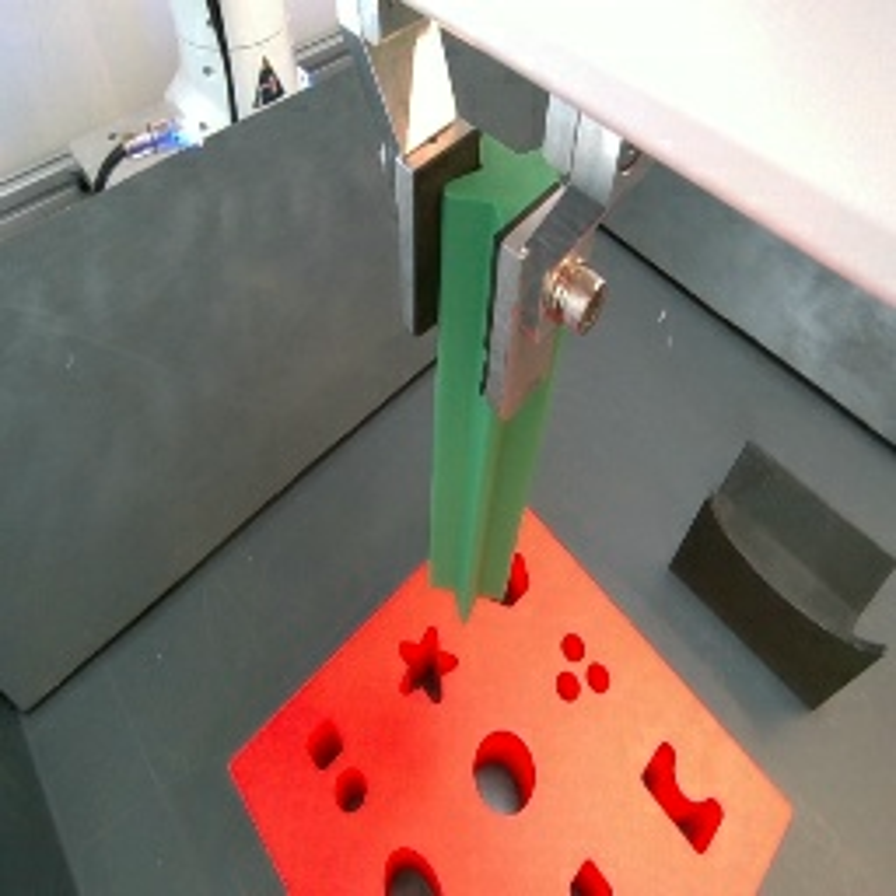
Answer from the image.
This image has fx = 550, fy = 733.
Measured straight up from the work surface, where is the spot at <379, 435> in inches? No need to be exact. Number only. 0
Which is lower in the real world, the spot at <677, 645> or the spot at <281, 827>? spot at <677, 645>
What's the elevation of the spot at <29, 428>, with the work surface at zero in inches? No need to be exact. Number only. 4
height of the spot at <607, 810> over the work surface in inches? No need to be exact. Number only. 2
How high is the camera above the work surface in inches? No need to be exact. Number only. 15
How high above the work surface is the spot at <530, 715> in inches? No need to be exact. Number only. 2
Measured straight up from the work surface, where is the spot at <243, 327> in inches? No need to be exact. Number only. 3
